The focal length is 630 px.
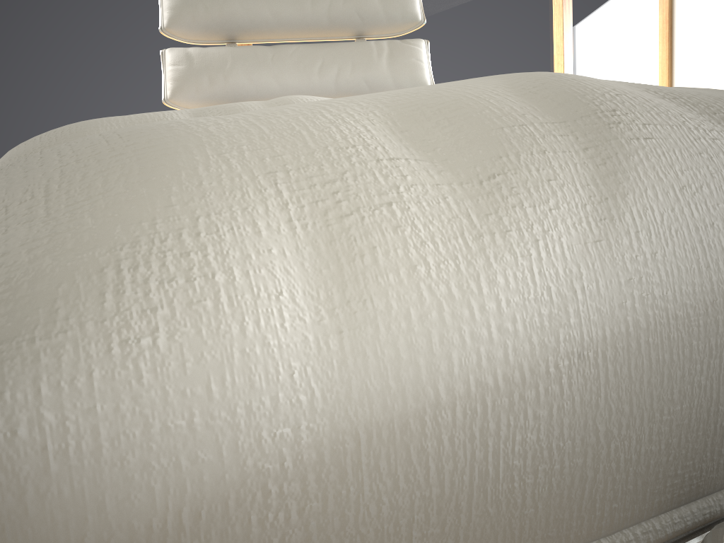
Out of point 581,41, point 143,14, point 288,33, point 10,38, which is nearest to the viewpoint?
point 288,33

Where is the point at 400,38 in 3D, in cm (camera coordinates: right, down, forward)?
(17, -96, 281)

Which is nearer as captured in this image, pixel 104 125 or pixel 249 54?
pixel 104 125

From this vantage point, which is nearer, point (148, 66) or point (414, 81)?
point (414, 81)

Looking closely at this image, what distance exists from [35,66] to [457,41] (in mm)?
1831

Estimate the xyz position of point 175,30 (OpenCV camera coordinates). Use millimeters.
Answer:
(-387, -462, 1300)

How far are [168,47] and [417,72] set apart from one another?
1299 millimetres

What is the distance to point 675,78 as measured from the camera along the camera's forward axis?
3899 mm

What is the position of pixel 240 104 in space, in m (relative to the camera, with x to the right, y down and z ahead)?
(-0.05, -0.06, 0.27)

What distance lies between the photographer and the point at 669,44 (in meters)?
3.88

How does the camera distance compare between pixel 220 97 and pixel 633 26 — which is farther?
pixel 633 26

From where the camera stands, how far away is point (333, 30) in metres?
1.36

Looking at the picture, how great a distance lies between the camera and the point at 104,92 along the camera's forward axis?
2155 millimetres

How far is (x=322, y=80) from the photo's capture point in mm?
1286

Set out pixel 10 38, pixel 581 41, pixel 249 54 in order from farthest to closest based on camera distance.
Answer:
pixel 581 41, pixel 10 38, pixel 249 54

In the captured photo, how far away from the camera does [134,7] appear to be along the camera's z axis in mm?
2187

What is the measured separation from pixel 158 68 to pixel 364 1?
1186 millimetres

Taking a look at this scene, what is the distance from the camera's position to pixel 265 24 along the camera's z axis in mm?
1321

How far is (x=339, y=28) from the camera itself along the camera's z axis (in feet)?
4.45

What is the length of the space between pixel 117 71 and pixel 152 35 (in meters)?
0.19

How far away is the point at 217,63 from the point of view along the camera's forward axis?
1255 millimetres

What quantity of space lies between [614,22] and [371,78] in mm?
2890

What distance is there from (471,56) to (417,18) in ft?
5.87
